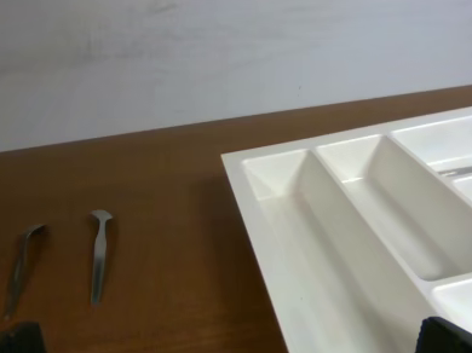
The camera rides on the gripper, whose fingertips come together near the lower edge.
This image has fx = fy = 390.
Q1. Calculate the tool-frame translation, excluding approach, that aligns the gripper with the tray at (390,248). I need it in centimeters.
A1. 10.8 cm right; 7.6 cm down

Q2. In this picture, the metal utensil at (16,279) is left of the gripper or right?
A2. left

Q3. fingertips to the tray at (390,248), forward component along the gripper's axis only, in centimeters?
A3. approx. 15.8 cm

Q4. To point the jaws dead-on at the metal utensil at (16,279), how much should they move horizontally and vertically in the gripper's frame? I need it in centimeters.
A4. 20.0 cm left; 15.0 cm down

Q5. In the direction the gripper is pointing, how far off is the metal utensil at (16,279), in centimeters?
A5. approx. 21.9 cm

